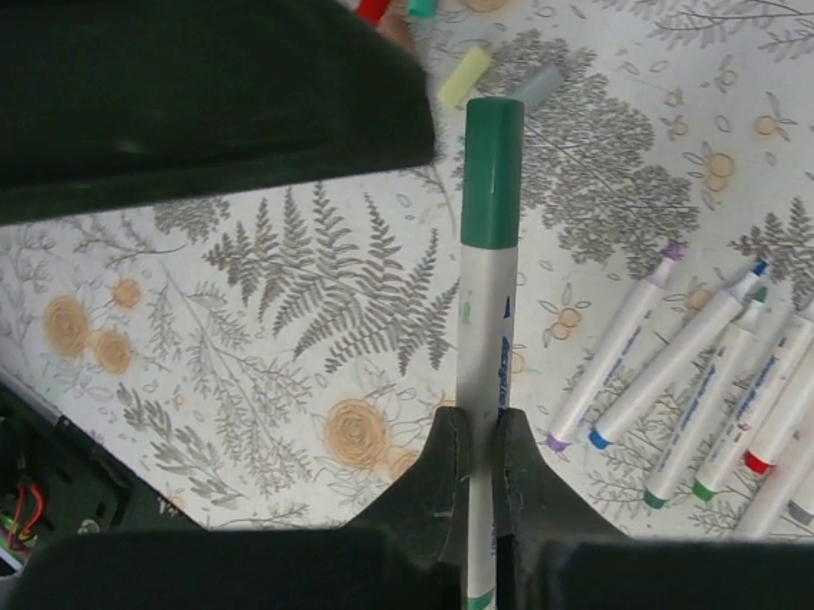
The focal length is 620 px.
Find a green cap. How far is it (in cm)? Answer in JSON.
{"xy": [494, 114], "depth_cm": 12.4}
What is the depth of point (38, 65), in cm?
6.7
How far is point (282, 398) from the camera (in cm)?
35.2
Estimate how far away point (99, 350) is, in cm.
38.8
